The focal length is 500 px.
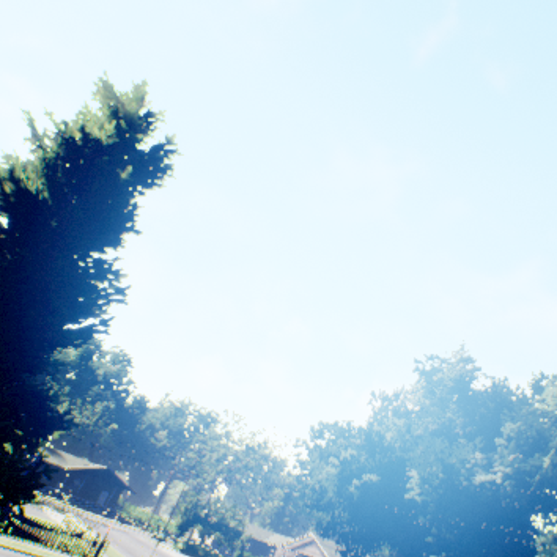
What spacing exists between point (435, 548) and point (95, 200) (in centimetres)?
3065

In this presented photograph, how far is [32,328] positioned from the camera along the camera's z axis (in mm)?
14548

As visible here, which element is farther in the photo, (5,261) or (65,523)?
(65,523)

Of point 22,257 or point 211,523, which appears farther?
point 211,523

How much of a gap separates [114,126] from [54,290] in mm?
5551

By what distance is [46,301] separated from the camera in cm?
1509

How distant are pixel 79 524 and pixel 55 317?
29882 mm

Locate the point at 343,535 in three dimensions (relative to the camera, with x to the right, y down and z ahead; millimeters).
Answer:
(5894, 22845, 42145)

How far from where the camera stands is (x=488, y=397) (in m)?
37.4

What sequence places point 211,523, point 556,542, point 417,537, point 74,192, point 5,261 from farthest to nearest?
point 211,523 → point 556,542 → point 417,537 → point 74,192 → point 5,261

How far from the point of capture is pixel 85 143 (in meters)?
17.0

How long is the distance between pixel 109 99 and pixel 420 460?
2579 centimetres

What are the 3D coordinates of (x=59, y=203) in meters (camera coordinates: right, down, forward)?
(-6.13, -2.02, 15.94)

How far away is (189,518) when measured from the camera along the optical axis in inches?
2441

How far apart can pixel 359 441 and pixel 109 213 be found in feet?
90.7

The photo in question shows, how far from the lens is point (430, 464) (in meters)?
29.1

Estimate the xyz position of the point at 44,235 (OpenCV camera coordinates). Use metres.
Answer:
(-6.43, -1.09, 15.66)

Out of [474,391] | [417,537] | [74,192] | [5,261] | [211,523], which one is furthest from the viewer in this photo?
[211,523]

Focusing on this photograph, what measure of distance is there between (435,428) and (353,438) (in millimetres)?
6855

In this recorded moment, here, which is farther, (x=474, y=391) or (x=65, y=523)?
(x=65, y=523)

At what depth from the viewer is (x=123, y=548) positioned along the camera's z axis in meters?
43.1

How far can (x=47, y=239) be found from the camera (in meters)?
15.7

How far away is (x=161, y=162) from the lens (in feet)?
62.7
